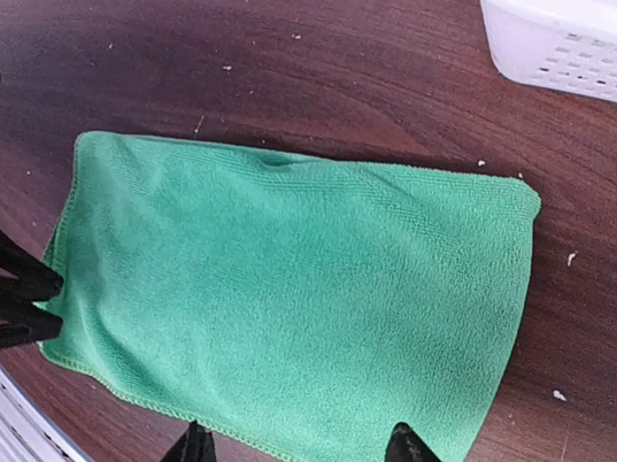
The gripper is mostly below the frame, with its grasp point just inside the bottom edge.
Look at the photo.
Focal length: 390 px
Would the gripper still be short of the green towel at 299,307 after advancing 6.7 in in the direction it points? nope
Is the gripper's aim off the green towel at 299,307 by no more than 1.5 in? yep
